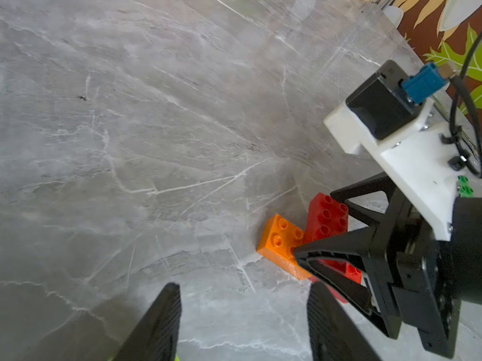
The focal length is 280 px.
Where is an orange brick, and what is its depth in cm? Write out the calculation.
Position in the image: (282, 237)
Edges: (278, 265), (301, 229)
Size in pixels = sqrt((301 - 278)**2 + (265 - 229)**2) = 43 px
Real size ~ 3.6 cm
Depth = focal length * real size / size in pixels = 280 * 3.6 / 43 = 23.4 cm
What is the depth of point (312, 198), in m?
0.300
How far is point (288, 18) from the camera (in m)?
0.468
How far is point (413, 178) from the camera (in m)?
0.154
